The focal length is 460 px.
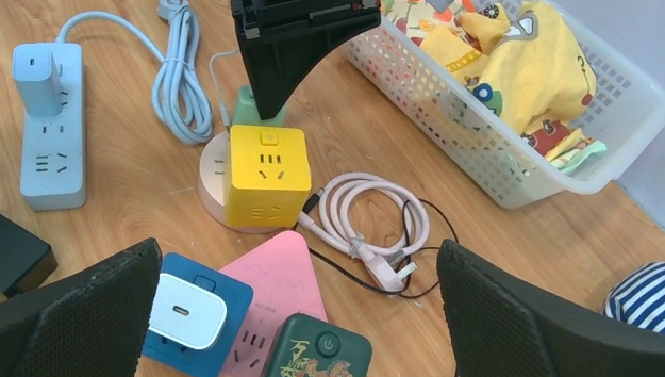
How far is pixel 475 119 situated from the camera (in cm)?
44.8

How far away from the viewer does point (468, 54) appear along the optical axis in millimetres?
570

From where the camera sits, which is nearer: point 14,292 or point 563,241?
point 14,292

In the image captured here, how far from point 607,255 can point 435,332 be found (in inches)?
9.82

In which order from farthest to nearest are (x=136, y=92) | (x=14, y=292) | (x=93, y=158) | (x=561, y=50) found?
(x=561, y=50) > (x=136, y=92) > (x=93, y=158) > (x=14, y=292)

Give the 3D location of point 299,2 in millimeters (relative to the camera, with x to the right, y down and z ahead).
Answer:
(-21, -118, 291)

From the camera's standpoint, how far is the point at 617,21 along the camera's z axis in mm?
559

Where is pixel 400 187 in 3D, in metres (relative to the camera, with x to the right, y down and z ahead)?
(0.068, -0.001, 0.460)

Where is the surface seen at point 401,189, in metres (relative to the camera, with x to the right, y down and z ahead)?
(0.068, 0.000, 0.460)

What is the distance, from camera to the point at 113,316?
4.42 inches

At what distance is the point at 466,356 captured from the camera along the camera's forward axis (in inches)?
4.73

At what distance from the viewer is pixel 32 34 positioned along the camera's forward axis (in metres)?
0.457

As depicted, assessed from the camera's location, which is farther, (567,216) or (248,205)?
(567,216)

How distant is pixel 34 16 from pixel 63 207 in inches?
9.72

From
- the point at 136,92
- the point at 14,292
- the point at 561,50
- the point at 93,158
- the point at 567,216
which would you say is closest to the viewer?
the point at 14,292

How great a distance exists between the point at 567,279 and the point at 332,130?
291 mm

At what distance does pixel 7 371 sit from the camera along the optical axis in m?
0.074

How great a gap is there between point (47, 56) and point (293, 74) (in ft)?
0.666

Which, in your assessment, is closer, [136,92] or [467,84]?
[136,92]

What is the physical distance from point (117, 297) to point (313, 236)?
0.307 metres

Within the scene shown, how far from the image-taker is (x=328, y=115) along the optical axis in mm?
513

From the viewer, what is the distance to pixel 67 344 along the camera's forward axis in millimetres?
92

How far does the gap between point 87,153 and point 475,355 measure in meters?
0.391
